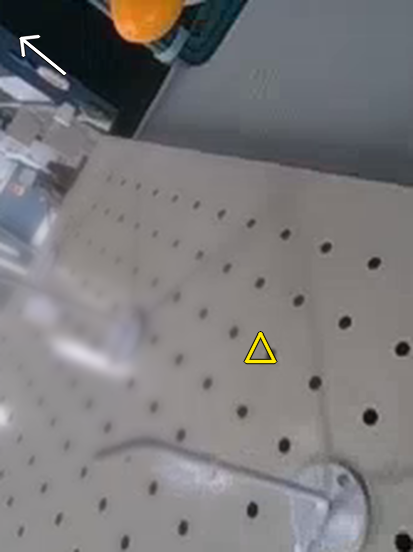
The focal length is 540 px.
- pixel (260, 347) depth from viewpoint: 27 cm
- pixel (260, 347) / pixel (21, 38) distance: 145 cm
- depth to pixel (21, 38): 141 cm
